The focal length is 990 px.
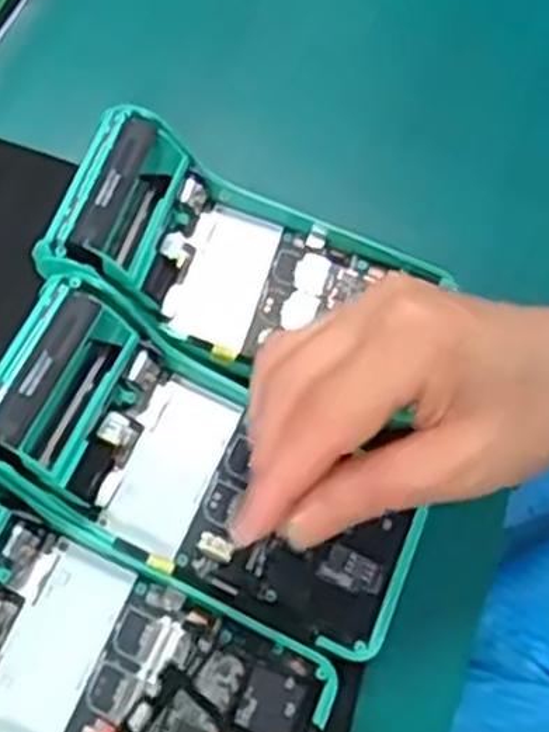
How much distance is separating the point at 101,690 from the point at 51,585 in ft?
0.133

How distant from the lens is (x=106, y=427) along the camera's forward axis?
38.3 centimetres

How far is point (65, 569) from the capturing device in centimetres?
38.5

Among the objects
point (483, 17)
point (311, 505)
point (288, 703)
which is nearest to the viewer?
point (311, 505)

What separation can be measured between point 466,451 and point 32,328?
0.156 m

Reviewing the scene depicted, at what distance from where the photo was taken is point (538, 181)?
72.3 cm

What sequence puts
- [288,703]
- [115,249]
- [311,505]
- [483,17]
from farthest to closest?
[483,17], [115,249], [288,703], [311,505]

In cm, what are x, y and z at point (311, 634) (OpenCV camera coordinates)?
(1.3, 9.5, 38.4)

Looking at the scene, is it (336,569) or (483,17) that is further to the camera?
(483,17)

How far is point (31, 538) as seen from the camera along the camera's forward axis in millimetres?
364

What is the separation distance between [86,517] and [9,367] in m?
0.064

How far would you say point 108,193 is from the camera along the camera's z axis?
0.375 metres

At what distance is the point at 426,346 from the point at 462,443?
0.035m

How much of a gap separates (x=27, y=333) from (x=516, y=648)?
0.831 feet

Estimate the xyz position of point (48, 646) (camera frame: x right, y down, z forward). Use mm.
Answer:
(-81, 99, 377)

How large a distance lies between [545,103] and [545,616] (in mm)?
365

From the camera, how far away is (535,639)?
0.452 metres

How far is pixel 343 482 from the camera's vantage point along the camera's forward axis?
329mm

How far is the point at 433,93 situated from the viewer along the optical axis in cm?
69.3

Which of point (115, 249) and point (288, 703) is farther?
point (115, 249)

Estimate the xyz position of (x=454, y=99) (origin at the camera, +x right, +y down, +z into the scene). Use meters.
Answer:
(0.128, -0.190, 0.687)

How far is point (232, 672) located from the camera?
382 mm
